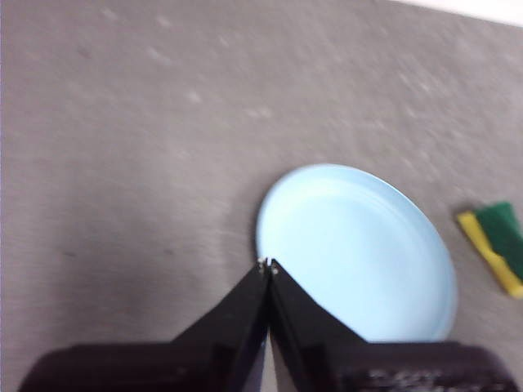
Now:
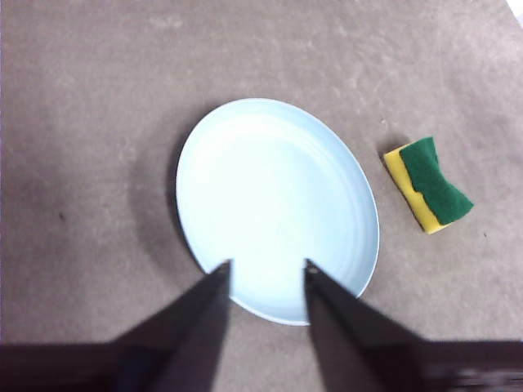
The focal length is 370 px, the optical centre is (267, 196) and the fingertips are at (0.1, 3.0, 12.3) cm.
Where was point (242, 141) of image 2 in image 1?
[316, 201]
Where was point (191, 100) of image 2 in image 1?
[275, 168]
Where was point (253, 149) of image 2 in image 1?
[326, 207]
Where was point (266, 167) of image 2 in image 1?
[339, 223]
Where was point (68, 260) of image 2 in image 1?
[170, 286]
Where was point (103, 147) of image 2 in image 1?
[204, 202]
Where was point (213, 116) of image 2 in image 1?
[291, 179]
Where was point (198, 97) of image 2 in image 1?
[281, 166]
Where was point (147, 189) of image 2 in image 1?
[235, 236]
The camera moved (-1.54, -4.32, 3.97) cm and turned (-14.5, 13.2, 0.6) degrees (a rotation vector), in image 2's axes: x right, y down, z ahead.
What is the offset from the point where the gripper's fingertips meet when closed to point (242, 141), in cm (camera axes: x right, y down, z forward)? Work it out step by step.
Match in image 1: (316, 201)
Lens distortion: small
With the camera's turn undone = (316, 201) rotated by (14.5, -13.2, -0.6) degrees = (230, 105)
Shift in y = 105 - 141 = -36 px
Pixels from centre = 105 - 196 = -91 px
Depth = (focal length * move down - pixels from centre * move ahead) / shift = (370 * (-4.32) - (-91) * 3.97) / (-36) = (-1598.4 - (-361.27)) / (-36) = -1237.13 / (-36) = 34.4 cm
Right of the camera = (x - centre x) * depth / focal length = (242 - 267) * 34.4 / 370 = -2.3 cm
Down from the camera = (y - centre y) * depth / focal length = (141 - 196) * 34.4 / 370 = -5.1 cm
Offset = (right, down, depth) - fingertips = (-2.3, -5.1, 34.4) - (0.1, 3.0, 12.3) = (-2.4, -8.1, 22.1) cm
Between the fingers? no
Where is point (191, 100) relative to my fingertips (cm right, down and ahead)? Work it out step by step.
Match in image 1: (275, 168)
Lens distortion: small
With the camera's turn undone = (275, 168) rotated by (14.5, -13.2, -0.6) degrees = (185, 68)
Shift in y = 68 - 100 = -32 px
Pixels from centre = 68 - 196 = -128 px
Depth = (focal length * move down - pixels from centre * move ahead) / shift = (370 * (-4.32) - (-128) * 3.97) / (-32) = (-1598.4 - (-508.16)) / (-32) = -1090.24 / (-32) = 34.1 cm
Right of the camera = (x - centre x) * depth / focal length = (191 - 267) * 34.1 / 370 = -7.0 cm
Down from the camera = (y - centre y) * depth / focal length = (100 - 196) * 34.1 / 370 = -8.8 cm
Offset = (right, down, depth) - fingertips = (-7.0, -8.8, 34.1) - (0.1, 3.0, 12.3) = (-7.1, -11.8, 21.8) cm
Between the fingers? no
